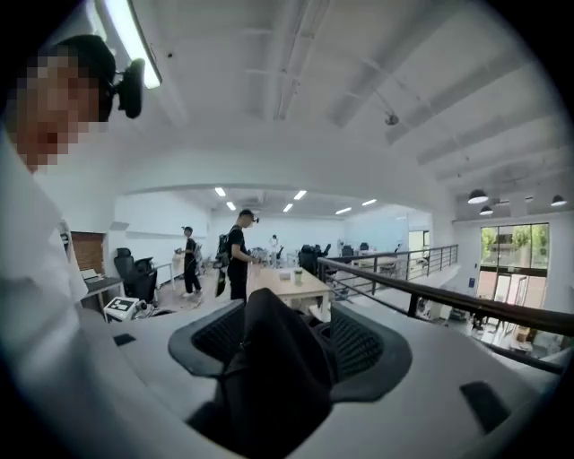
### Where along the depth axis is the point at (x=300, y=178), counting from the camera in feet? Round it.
roughly 7 ft

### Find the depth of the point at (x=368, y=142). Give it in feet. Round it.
roughly 8 ft

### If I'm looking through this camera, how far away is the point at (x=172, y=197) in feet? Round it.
roughly 11 ft

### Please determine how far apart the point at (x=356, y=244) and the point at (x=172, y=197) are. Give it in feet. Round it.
roughly 25 ft

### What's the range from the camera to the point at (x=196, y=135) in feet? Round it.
roughly 5 ft

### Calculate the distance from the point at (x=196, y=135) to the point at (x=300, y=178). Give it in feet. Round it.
roughly 6 ft

